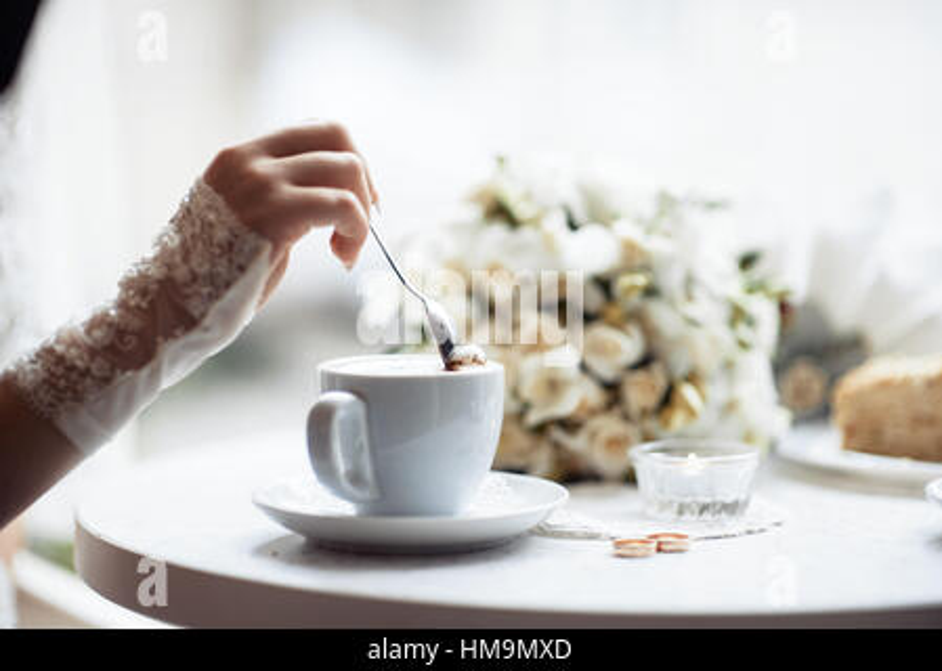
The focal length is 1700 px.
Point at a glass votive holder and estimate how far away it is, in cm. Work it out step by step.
Position in the image: (695, 479)
Opposite edges: (636, 474), (754, 479)
Size in pixels = √((754 − 636)² + (479 − 474)²) = 118 px
Real size ≈ 6.3 cm
Depth = focal length × real size ÷ size in pixels = 1700 × 6.3 ÷ 118 = 90.8 cm
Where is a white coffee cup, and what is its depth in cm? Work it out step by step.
Position in the image: (405, 433)
Opposite edges: (309, 437), (500, 428)
Size in pixels = √((500 − 309)² + (437 − 428)²) = 191 px
Real size ≈ 9.2 cm
Depth = focal length × real size ÷ size in pixels = 1700 × 9.2 ÷ 191 = 81.9 cm
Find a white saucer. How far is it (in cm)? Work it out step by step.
Position in the image: (412, 535)
Opposite edges: (273, 518), (567, 498)
Size in pixels = √((567 − 273)² + (518 − 498)²) = 295 px
Real size ≈ 14.2 cm
Depth = focal length × real size ÷ size in pixels = 1700 × 14.2 ÷ 295 = 81.8 cm
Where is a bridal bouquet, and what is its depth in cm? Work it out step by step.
Position in the image: (617, 315)
Opposite edges: (420, 240), (785, 412)
Size in pixels = √((785 − 420)² + (412 − 240)²) = 403 px
Real size ≈ 24.7 cm
Depth = focal length × real size ÷ size in pixels = 1700 × 24.7 ÷ 403 = 104.2 cm
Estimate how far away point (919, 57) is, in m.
1.292
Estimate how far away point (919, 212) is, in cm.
131.0
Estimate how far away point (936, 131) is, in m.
1.296
